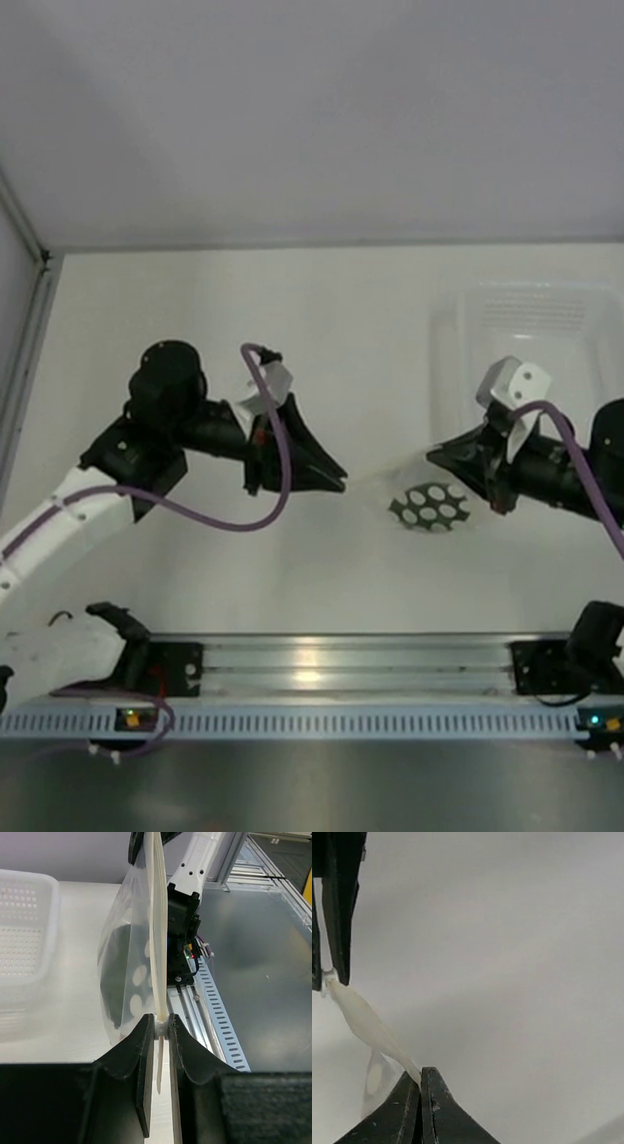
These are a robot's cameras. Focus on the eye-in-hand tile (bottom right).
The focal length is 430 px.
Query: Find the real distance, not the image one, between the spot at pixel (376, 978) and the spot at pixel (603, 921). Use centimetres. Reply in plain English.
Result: The distance of the spot at pixel (376, 978) from the spot at pixel (603, 921) is about 33.4 centimeters.
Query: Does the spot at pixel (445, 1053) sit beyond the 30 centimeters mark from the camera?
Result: yes
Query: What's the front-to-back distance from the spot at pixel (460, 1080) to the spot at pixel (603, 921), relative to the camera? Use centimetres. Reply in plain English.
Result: Taking the spot at pixel (460, 1080) as the reference, the spot at pixel (603, 921) is farther away by 15.1 centimeters.
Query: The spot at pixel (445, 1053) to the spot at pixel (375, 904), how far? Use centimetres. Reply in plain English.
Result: As the crow flies, the spot at pixel (445, 1053) to the spot at pixel (375, 904) is 24.5 centimeters.
